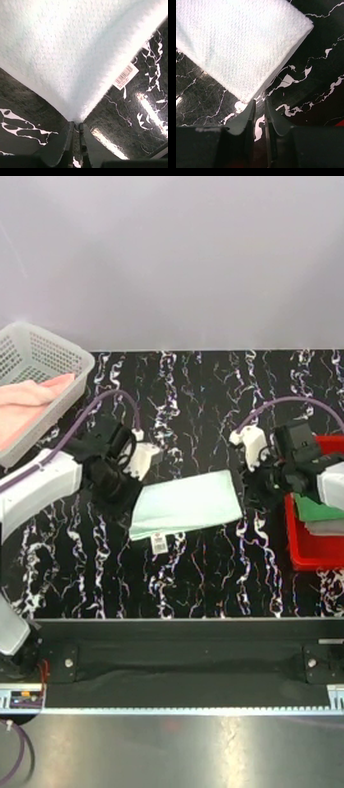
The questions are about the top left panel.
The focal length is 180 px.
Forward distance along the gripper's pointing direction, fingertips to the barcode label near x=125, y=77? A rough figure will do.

3 in

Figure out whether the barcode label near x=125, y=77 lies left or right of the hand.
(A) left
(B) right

B

